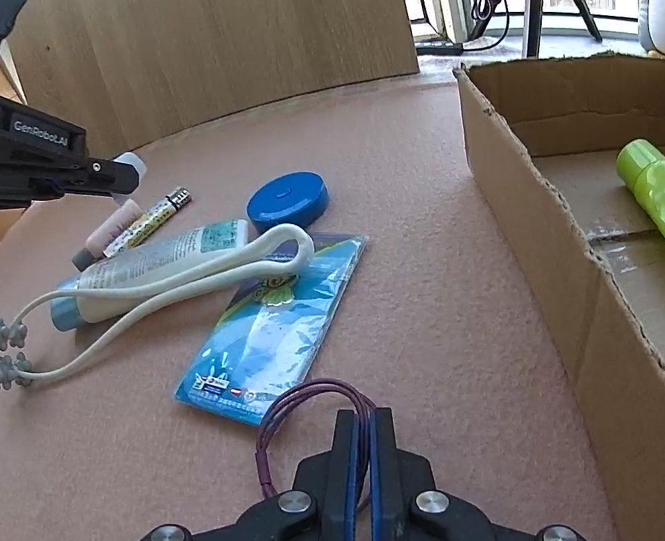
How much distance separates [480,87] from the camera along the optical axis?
0.641ft

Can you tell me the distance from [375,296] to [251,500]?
10.3 centimetres

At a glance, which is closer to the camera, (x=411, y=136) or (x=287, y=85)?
(x=411, y=136)

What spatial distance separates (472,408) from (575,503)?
0.166ft

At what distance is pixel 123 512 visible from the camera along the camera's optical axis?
0.139 meters

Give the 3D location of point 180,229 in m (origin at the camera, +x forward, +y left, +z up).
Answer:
(0.286, 0.112, 0.032)

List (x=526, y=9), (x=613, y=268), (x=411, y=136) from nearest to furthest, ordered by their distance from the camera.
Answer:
(x=613, y=268)
(x=411, y=136)
(x=526, y=9)

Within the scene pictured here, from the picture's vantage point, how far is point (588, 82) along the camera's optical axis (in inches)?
7.11

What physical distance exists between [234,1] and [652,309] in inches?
18.12

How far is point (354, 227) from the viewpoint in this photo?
0.224 meters

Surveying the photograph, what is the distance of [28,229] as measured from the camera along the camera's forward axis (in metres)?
0.461

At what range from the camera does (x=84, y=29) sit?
1.310 ft

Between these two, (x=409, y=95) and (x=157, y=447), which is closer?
(x=157, y=447)

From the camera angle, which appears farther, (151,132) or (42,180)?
(151,132)

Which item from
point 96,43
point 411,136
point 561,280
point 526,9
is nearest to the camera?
point 561,280

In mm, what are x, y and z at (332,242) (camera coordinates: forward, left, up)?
(212, 0, 15)

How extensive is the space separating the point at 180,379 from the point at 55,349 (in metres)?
0.135

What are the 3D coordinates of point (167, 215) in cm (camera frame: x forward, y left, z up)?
(29.9, 12.8, 4.5)

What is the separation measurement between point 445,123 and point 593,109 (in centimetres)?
11.6

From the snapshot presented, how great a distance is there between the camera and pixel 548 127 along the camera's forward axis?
8.05 inches

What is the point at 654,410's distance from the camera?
63 millimetres

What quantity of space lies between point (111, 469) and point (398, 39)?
42.7 cm

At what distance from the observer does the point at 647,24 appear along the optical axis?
32.0 cm
